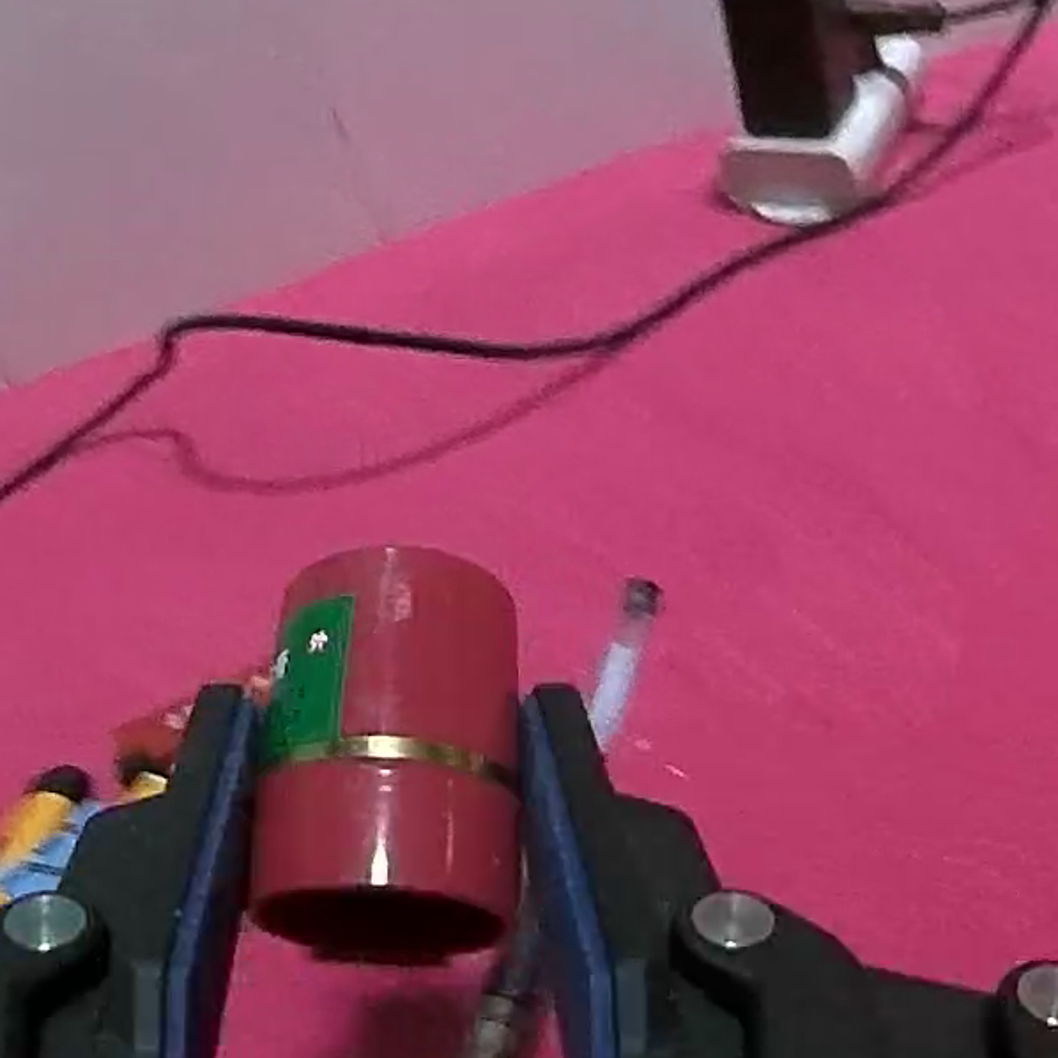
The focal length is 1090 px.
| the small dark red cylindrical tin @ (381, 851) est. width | 2.6 cm. |
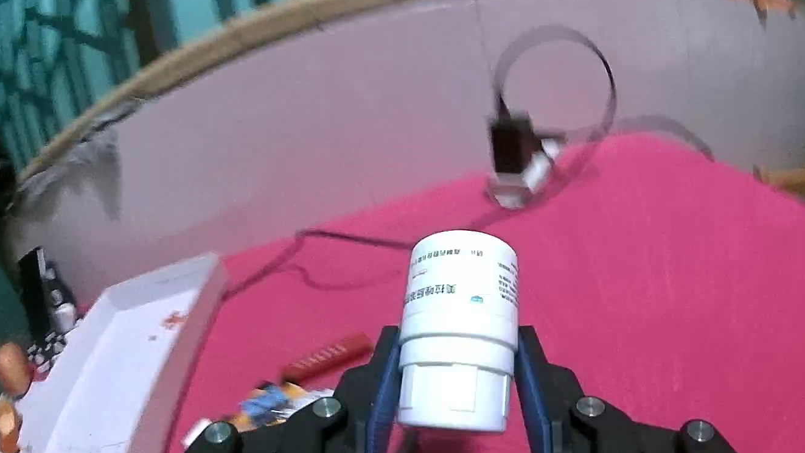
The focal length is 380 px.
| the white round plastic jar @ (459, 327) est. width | 3.4 cm. |
